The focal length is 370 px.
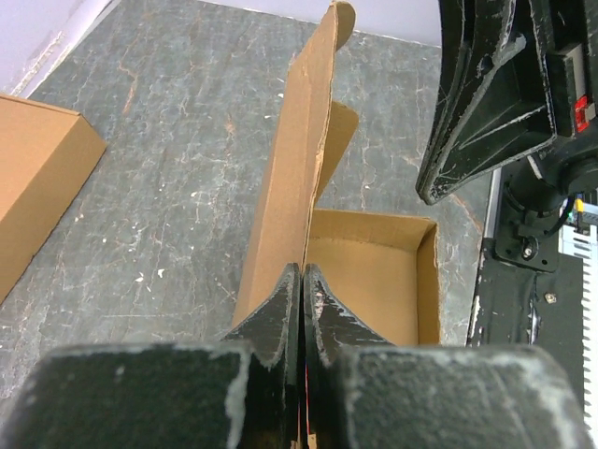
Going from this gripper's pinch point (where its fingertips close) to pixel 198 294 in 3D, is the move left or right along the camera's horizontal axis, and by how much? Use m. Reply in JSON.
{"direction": "left", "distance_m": 0.119}

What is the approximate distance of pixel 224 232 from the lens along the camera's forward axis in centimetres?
45.1

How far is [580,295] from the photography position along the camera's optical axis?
400mm

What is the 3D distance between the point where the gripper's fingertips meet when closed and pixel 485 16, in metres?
0.15

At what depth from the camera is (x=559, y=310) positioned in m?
0.39

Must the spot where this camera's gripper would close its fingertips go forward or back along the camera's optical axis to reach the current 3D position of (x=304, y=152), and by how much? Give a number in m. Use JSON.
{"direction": "forward", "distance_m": 0.025}

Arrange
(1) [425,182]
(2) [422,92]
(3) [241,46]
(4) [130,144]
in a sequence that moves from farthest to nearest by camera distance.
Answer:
(3) [241,46] > (2) [422,92] > (4) [130,144] > (1) [425,182]

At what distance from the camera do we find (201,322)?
401 mm

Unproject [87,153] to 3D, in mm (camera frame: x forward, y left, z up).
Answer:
(482, 290, 93)

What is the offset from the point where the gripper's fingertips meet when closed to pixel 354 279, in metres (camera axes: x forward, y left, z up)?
(0.266, -0.059, -0.043)

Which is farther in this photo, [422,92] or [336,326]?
[422,92]

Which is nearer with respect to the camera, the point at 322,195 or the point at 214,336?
the point at 214,336

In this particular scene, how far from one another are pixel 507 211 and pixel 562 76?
299mm

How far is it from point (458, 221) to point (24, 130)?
55.3 cm

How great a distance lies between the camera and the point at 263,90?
56.4 cm

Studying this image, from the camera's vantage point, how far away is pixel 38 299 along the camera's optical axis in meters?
0.42

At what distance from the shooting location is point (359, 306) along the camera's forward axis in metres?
0.40

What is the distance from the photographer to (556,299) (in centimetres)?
39.8

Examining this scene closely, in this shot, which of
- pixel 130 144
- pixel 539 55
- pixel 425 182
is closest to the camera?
pixel 539 55

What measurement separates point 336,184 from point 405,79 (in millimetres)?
229

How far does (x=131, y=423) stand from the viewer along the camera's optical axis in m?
0.03

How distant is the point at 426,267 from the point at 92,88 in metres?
0.57

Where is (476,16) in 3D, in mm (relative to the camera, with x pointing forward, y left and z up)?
(175, -83, 100)

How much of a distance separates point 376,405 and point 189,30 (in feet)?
2.41

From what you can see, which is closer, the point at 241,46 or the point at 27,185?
the point at 27,185

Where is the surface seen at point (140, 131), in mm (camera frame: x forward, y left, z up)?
(531, 240, 135)

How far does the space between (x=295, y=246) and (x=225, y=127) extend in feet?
1.39
